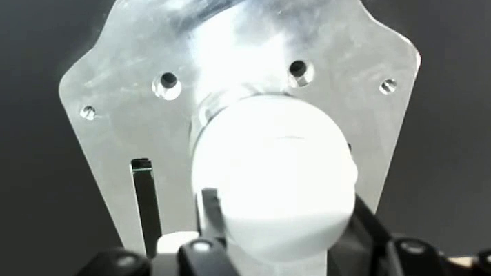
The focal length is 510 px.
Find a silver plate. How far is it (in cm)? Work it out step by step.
Location: (236, 6)
Opposite edges: (66, 113), (413, 46)
Apparent size = √((413 - 66)² + (113 - 46)²) = 353 px
Actual size ≈ 18.4 cm
Depth = focal length · actual size / apparent size = 510 · 18.4 / 353 = 26.6 cm
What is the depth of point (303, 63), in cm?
26.6
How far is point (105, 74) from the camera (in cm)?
26.6
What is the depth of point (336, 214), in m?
0.162
